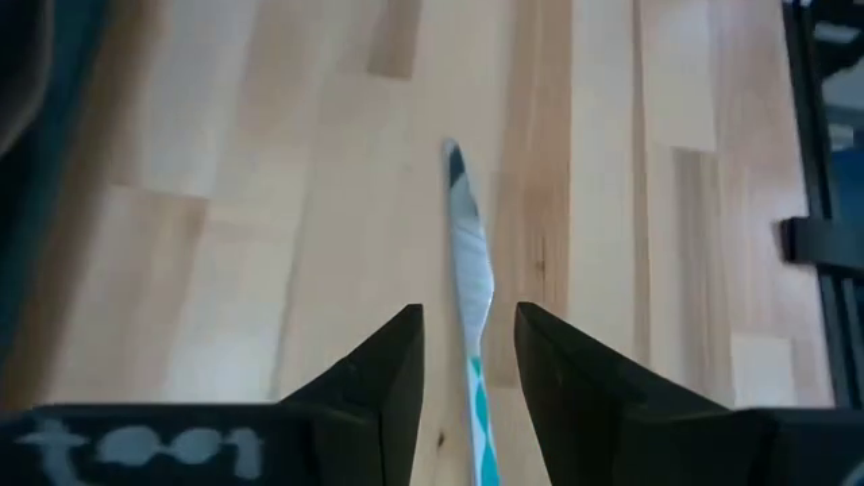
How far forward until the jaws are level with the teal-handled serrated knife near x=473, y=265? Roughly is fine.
9cm

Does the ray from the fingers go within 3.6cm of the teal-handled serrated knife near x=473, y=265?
yes

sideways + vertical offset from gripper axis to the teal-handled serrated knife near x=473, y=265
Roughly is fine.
1cm right, 2cm down

